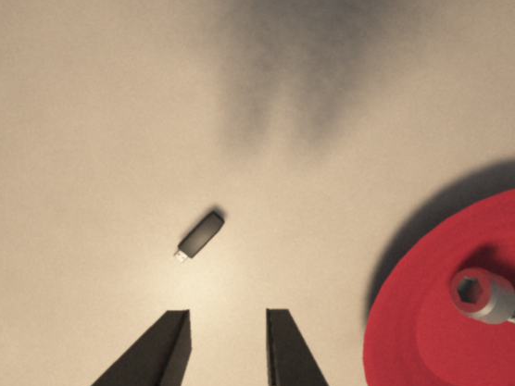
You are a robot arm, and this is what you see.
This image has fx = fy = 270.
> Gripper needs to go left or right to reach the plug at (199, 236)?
left
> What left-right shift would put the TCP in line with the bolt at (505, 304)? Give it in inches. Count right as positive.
6.0
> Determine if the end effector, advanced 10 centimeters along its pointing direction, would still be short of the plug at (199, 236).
no
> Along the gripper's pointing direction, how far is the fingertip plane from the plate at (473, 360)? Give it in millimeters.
89
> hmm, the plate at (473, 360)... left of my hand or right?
right
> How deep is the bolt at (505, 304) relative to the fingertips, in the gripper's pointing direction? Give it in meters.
0.053
